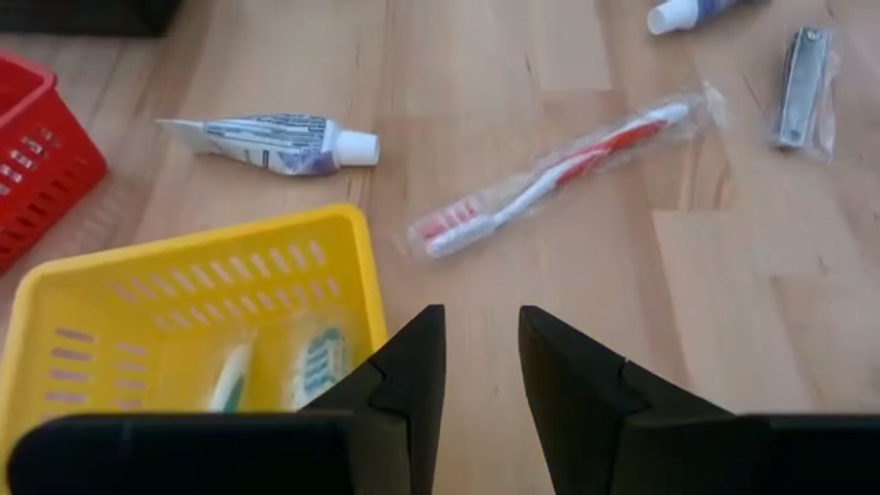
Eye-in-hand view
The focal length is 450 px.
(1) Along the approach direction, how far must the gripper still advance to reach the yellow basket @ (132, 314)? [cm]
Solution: Approximately 5.1 centimeters.
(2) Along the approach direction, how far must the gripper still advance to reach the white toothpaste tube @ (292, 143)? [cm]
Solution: Approximately 12.3 centimeters.
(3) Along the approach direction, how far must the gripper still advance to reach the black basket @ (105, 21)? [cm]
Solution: Approximately 19.4 centimeters.
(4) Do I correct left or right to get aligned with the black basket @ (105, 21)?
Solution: Hmm, left.
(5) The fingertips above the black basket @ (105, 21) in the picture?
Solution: No.
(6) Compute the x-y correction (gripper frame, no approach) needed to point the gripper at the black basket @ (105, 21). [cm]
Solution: The in-plane displacement from the gripper axis to the black basket @ (105, 21) amounts to 21.1 centimeters to the left and 9.4 centimeters up.
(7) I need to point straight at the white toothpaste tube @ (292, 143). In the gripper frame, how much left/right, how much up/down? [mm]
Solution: Move the gripper 84 millimeters to the left and 31 millimeters up.
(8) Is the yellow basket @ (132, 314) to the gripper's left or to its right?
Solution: Hmm, left.
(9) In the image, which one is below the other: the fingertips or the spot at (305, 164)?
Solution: In the image, the fingertips are below the spot at (305, 164).
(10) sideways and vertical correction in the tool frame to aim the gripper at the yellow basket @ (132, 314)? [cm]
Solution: In the gripper's frame, pointing the fingers straight at the yellow basket @ (132, 314) calls for a shift of 12.7 centimeters to the left and 2.3 centimeters down.
